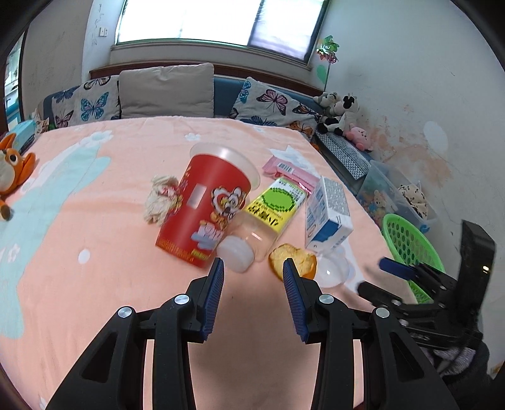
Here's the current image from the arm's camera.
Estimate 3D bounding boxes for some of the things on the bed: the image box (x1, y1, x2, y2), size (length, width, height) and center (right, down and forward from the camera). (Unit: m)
- red paper bucket: [156, 143, 260, 267], [0.098, 0.075, 0.103], [-0.047, 0.012, 0.193] m

